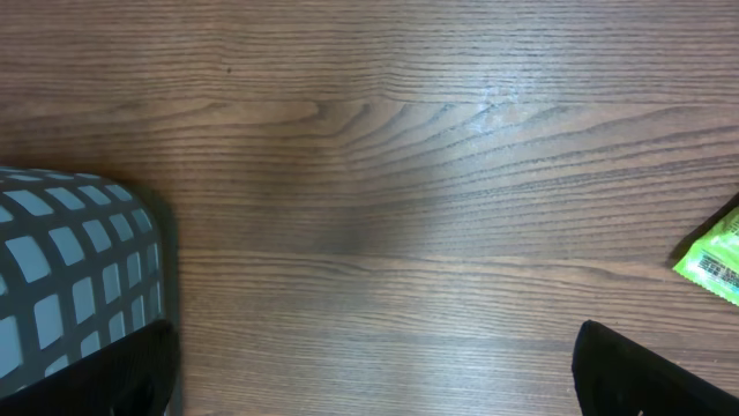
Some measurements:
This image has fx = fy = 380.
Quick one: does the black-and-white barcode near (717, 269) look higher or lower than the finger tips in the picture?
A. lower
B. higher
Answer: B
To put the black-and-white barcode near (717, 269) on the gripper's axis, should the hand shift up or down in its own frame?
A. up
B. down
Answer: B
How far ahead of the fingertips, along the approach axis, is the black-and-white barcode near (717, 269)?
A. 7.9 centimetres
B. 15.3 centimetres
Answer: B
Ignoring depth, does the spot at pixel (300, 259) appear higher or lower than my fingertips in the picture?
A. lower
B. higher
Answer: B
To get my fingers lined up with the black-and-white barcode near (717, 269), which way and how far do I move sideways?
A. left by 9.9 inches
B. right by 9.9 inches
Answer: B
